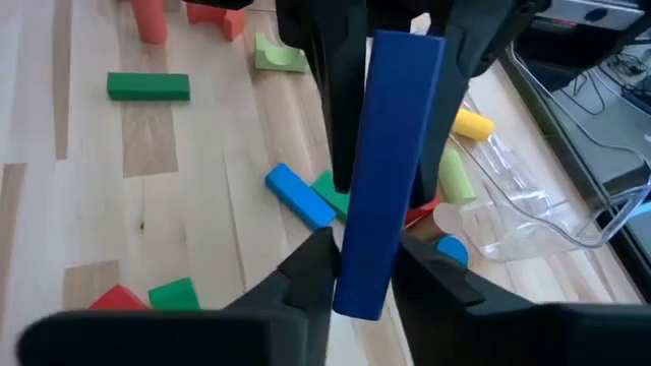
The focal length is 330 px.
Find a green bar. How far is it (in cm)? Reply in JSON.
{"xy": [129, 85], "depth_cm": 32.2}
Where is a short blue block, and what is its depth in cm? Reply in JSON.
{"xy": [290, 188], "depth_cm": 31.9}
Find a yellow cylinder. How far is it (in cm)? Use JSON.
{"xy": [473, 126], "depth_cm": 40.8}
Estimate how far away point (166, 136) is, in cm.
32.4
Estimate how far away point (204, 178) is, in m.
0.316
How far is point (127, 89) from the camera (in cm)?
32.0
